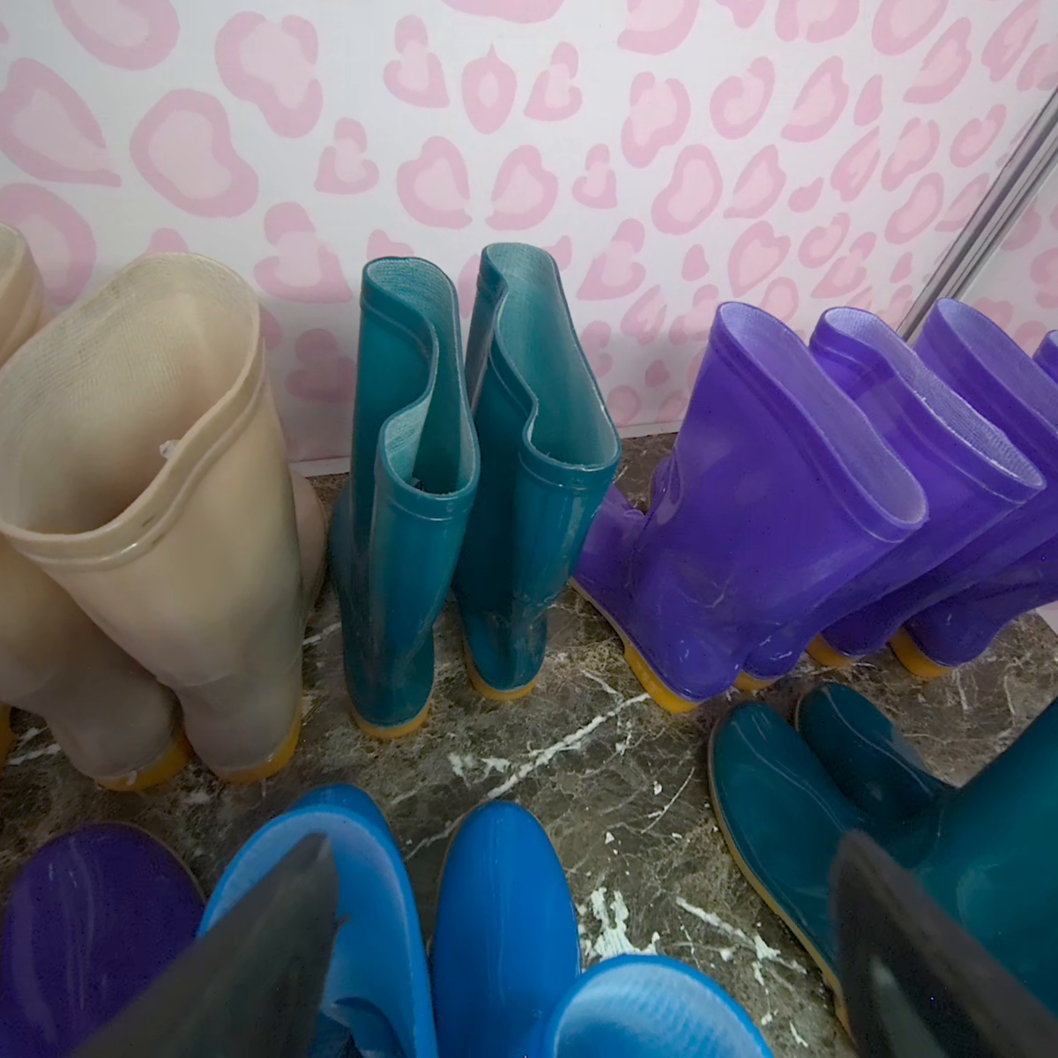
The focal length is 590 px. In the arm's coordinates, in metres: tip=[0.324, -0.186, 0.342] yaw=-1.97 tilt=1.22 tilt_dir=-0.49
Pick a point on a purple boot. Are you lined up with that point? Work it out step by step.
Purple boot: at (790, 501)
Where the gripper would land if it went straight down: (452, 1029)
Error right in the picture ~ 0.138 m
Error up in the picture ~ 0.196 m
Picture right, in the arm's axes = (cos(yaw), sin(yaw)) = (cos(-1.97), sin(-1.97)) = (-0.389, -0.921)
Picture up, in the arm's axes = (-sin(yaw), cos(yaw)) = (0.921, -0.389)
Move = error right * picture right + error up * picture up = 0.138 * (-0.389, -0.921) + 0.196 * (0.921, -0.389) = (0.127, -0.203) m
Goal = tip + move = (0.324, -0.186) + (0.127, -0.203) = (0.451, -0.389) m
Distance to move = sqrt(0.127**2 + (-0.203)**2) = 0.239 m
Lined up (within 0.02 m)? 0.239 >= 0.02, so no
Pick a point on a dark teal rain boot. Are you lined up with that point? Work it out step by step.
Dark teal rain boot: at (543, 420)
Where the gripper would land if it went straight down: (452, 1029)
Error right in the picture ~ -0.002 m
Error up in the picture ~ 0.179 m
Picture right, in the arm's axes = (cos(yaw), sin(yaw)) = (cos(-1.97), sin(-1.97)) = (-0.389, -0.921)
Picture up, in the arm's axes = (-sin(yaw), cos(yaw)) = (0.921, -0.389)
Move = error right * picture right + error up * picture up = -0.002 * (-0.389, -0.921) + 0.179 * (0.921, -0.389) = (0.166, -0.068) m
Goal = tip + move = (0.324, -0.186) + (0.166, -0.068) = (0.490, -0.254) m
Distance to move = sqrt(0.166**2 + (-0.068)**2) = 0.179 m
Lined up (within 0.02 m)? 0.179 >= 0.02, so no
